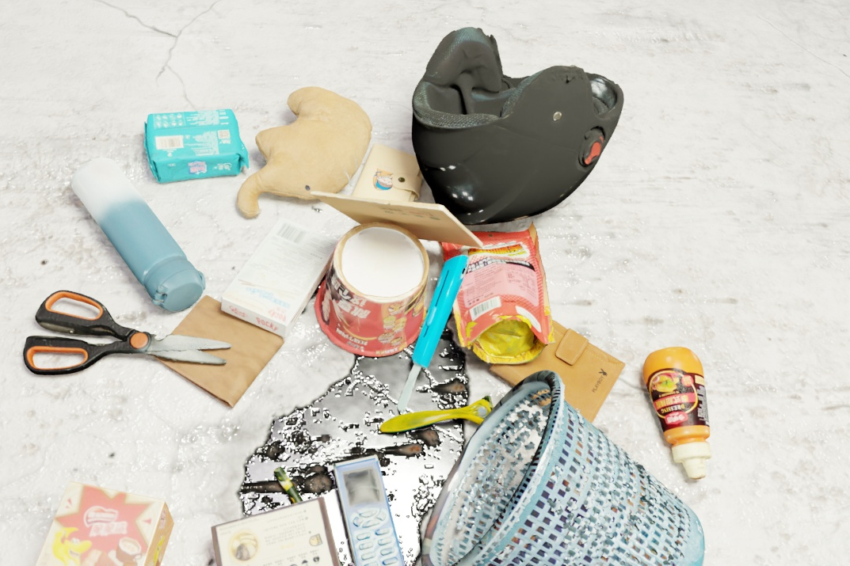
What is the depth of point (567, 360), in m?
0.852
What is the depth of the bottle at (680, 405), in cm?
83.9
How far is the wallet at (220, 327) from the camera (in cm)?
83.5
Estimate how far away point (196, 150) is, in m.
0.947
